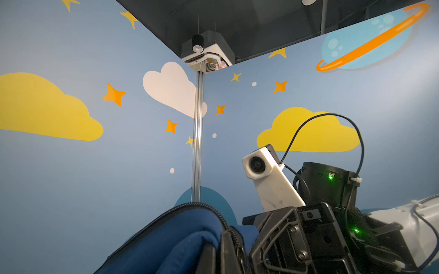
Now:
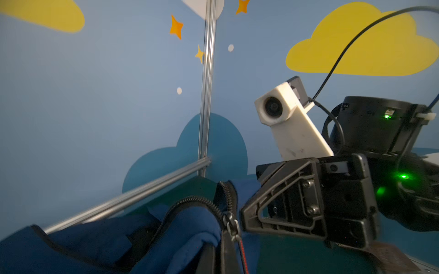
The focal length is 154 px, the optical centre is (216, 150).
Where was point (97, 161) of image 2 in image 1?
[88, 245]
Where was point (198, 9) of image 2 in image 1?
[188, 112]
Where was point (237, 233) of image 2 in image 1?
moved
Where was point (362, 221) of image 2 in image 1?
moved
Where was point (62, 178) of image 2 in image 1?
[49, 267]
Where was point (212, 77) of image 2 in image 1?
[201, 157]
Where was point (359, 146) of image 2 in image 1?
moved
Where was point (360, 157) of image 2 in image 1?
moved
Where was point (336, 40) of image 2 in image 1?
[289, 128]
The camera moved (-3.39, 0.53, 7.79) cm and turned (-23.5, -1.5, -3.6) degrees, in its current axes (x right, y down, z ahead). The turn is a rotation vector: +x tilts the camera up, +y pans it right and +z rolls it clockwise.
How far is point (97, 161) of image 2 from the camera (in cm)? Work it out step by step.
In image 1: (88, 245)
Lens distortion: small, but non-square pixels can throw off triangulation
Estimated depth: about 42.0 cm
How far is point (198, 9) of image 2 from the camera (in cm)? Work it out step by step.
In image 1: (188, 112)
Lens distortion: small, but non-square pixels can throw off triangulation
Estimated depth: about 56.3 cm
